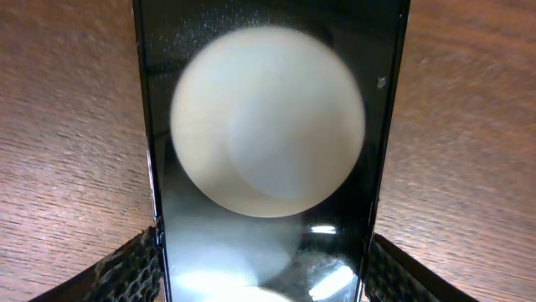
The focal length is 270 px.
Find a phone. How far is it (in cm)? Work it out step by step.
Pixel: (289, 258)
Edges: (148, 151), (384, 151)
Span in pixels = 384 - 148 = 236 px
Real span: about 8.1 cm
Distance = focal length * real span / span in pixels = 270 * 8.1 / 236 = 9.3 cm
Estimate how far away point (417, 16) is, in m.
0.084
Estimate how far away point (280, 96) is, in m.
0.084
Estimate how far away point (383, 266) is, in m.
0.083
